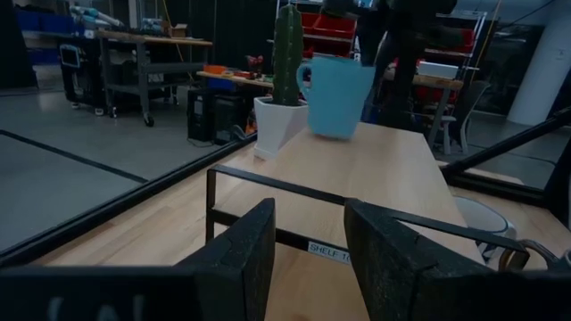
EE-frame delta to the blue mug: 6.2 cm right, 2.9 cm up, 30.3 cm forward
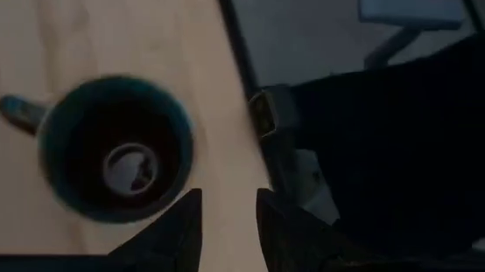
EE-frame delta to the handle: 13.3 cm left, 1.7 cm up, 8.9 cm forward
